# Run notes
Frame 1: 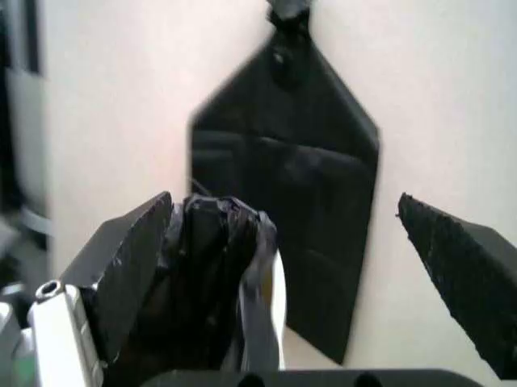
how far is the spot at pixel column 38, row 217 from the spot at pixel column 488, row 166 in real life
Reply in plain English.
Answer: Best guess: 126.1 cm.
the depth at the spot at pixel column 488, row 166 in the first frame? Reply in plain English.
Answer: Close to 33.4 cm.
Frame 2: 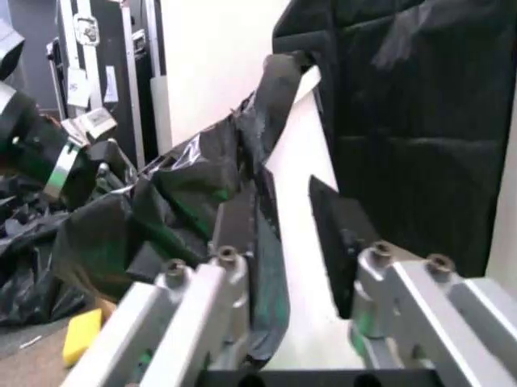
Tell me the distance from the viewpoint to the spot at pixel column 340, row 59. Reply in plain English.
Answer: 39.2 cm from the camera.
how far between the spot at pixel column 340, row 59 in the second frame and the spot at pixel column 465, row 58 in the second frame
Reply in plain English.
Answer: Around 16.0 cm.
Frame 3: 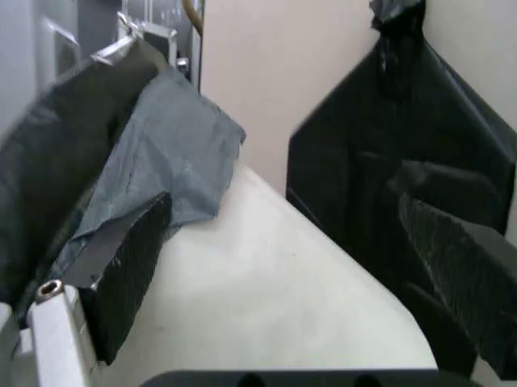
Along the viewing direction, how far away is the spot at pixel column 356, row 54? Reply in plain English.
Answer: Depth: 41.9 cm.
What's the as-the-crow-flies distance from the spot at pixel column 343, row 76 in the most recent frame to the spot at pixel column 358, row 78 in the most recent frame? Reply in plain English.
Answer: That's roughly 6.0 cm.
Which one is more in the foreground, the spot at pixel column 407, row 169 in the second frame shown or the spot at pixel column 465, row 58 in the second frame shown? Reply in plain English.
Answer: The spot at pixel column 465, row 58 in the second frame shown sits closer.
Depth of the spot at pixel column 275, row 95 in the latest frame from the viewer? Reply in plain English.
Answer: That's 56.6 cm.
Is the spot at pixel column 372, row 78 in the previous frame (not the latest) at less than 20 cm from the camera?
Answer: nope
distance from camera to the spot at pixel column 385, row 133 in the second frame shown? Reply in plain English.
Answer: Roughly 35.8 cm.
